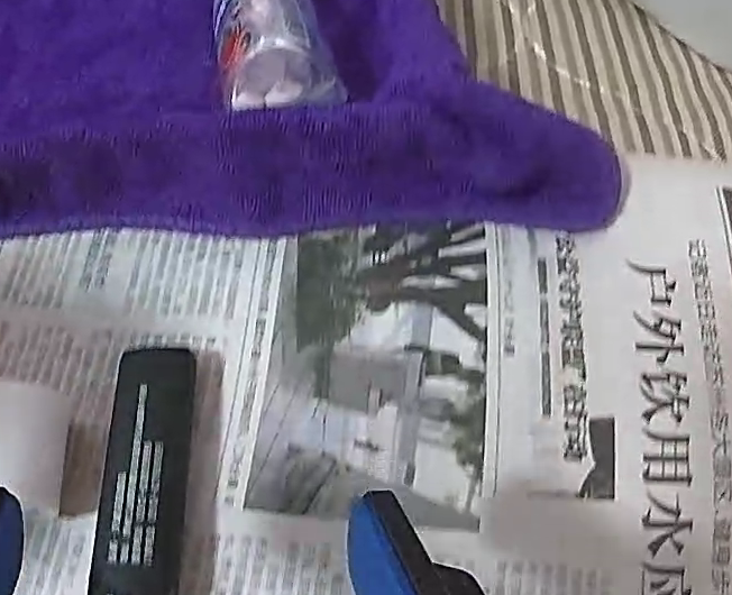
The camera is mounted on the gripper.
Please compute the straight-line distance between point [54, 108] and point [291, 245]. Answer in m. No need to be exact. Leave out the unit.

0.12

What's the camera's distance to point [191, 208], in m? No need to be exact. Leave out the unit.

0.20

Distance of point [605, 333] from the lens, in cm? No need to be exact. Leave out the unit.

19

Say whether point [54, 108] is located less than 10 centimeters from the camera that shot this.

no

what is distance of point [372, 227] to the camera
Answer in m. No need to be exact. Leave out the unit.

0.21

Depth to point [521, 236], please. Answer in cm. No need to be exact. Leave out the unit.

21

